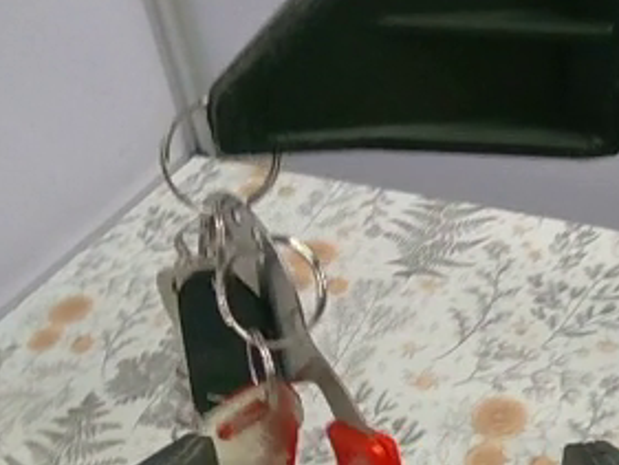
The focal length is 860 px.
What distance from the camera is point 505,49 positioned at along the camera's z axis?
0.565 feet

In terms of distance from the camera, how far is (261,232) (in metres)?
0.181

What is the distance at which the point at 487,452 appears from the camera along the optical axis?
56.2 centimetres

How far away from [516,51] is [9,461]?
1.892 feet

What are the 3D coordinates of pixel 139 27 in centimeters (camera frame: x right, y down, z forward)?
(-17.1, -20.6, 93.8)

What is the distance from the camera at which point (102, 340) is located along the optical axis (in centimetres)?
74.2

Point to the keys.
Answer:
[236, 331]

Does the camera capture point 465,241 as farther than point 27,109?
No

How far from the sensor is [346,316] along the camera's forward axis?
711 millimetres

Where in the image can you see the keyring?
(214,161)

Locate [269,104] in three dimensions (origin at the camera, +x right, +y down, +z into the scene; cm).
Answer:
(-0.7, -2.4, 17.1)

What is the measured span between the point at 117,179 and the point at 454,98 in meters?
0.799

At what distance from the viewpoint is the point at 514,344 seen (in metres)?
0.645

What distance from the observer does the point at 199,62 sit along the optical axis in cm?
97.7

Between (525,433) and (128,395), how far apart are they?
0.310m

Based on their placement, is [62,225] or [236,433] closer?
[236,433]

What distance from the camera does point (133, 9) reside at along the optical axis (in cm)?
92.5

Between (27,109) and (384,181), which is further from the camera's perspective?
(384,181)
